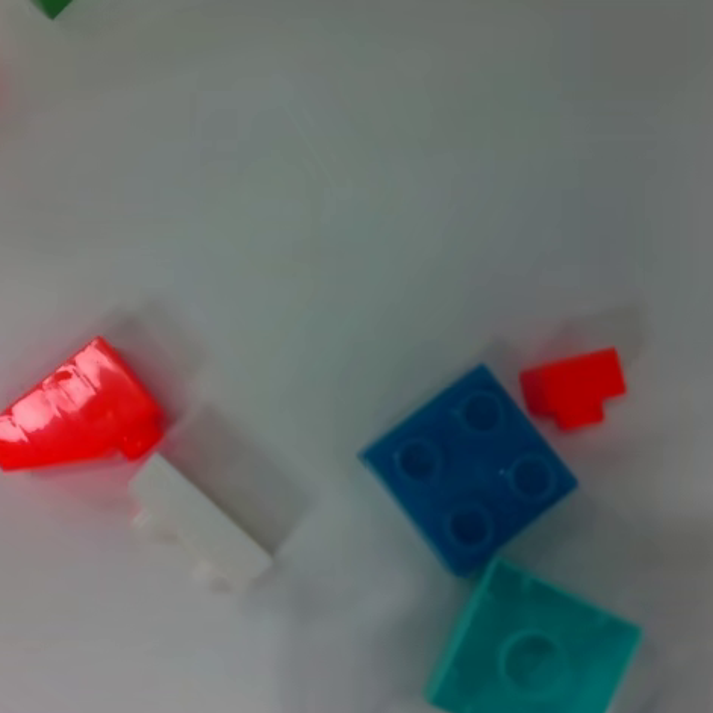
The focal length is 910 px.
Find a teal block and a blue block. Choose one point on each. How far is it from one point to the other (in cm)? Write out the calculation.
Teal block: pixel (536, 657), depth: about 18.0 cm
Blue block: pixel (467, 465), depth: about 18.4 cm
Difference in the image plane: about 3.9 cm
Depth difference = 18.4 - 18.0 = 0.4 cm
Distance = sqrt(difference in the image plane^2 + depth difference^2) = sqrt(3.9^2 + 0.4^2) = 3.9 cm
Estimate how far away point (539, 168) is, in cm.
20.0
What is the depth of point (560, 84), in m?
0.202
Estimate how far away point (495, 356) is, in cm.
19.6
